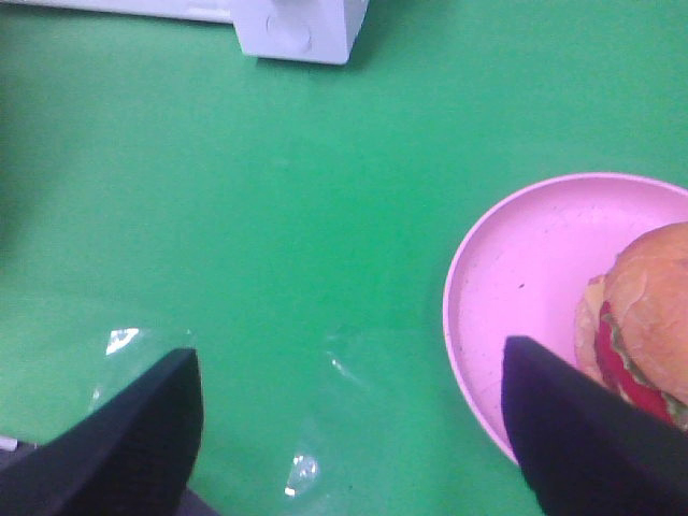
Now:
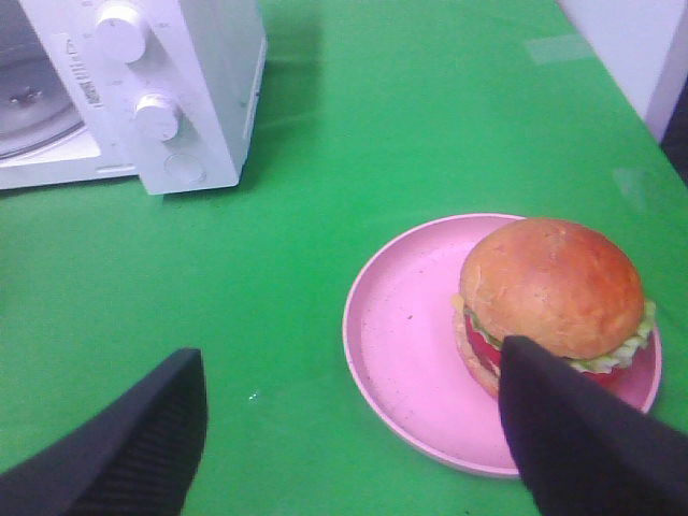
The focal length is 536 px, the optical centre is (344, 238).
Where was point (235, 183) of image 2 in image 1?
[345, 60]
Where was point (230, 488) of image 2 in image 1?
[292, 426]
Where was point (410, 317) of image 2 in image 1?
[521, 286]
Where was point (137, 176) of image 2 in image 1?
[231, 26]
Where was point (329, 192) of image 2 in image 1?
[453, 96]
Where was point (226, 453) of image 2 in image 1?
[292, 386]
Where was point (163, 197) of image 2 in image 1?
[258, 60]
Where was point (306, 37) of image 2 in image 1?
out of view
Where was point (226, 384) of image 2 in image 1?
[301, 309]
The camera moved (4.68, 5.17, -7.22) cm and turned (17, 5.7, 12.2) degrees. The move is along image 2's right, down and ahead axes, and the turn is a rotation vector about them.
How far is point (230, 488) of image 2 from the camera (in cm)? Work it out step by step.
In image 1: (292, 426)
Lens distortion: small
Without the rotation = (292, 426) rotated by (-17, -5.7, -12.2) degrees = (292, 650)
Parallax in y = 650 - 488 = 162 px
Pixels from centre = 650 - 238 = 412 px
Depth = (focal length × move down - pixels from centre × move ahead) / parallax = (536 × 5.17 - 412 × (-7.22)) / 162 = (2771.12 - (-2974.64)) / 162 = 5745.76 / 162 = 35.5 cm
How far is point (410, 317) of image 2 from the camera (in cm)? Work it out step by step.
In image 1: (521, 286)
Lens distortion: small
Without the rotation = (521, 286) rotated by (-17, -5.7, -12.2) degrees = (496, 415)
Parallax in y = 415 - 317 = 98 px
Pixels from centre = 415 - 238 = 177 px
Depth = (focal length × move down - pixels from centre × move ahead) / parallax = (536 × 5.17 - 177 × (-7.22)) / 98 = (2771.12 - (-1277.94)) / 98 = 4049.06 / 98 = 41.3 cm
